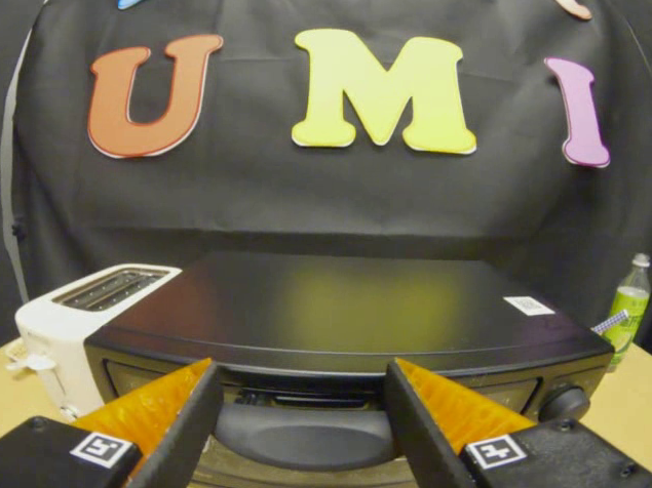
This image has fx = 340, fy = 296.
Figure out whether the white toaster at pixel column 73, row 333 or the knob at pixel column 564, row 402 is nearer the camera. The knob.
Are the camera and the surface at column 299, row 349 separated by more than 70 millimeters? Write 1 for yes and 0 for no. 1
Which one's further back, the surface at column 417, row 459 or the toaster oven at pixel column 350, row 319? The toaster oven at pixel column 350, row 319.
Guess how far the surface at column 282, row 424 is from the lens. 12.0 centimeters.
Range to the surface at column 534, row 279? 60.3 centimeters.
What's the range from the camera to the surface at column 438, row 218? 58.3 centimeters.
